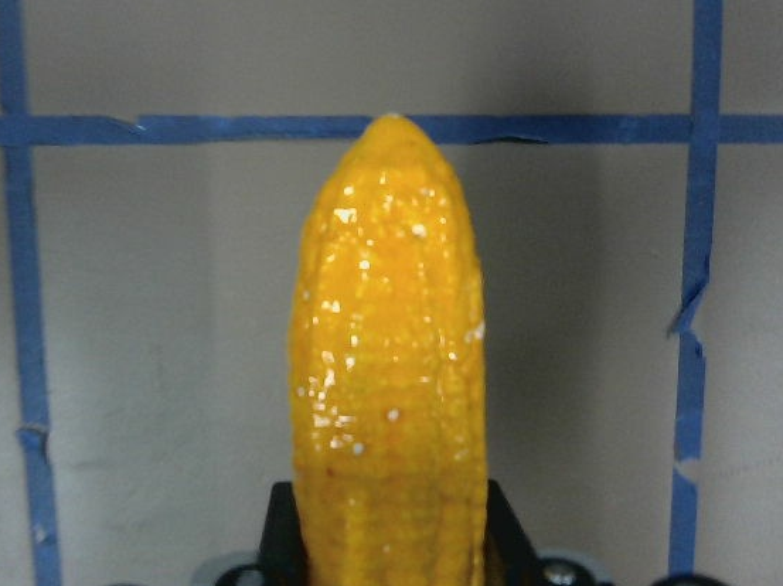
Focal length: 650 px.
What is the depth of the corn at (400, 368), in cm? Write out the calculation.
True size ≈ 4.2 cm
Opposite edges: (291, 371), (483, 367)
Size in the image = √((483 - 291)² + (371 - 367)²) = 192 px
Distance from the camera = focal length · true size / size in the image = 650 · 4.2 / 192 = 14.2 cm
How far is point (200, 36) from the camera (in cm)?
21.8
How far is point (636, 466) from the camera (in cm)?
23.9
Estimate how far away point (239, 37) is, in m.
0.22
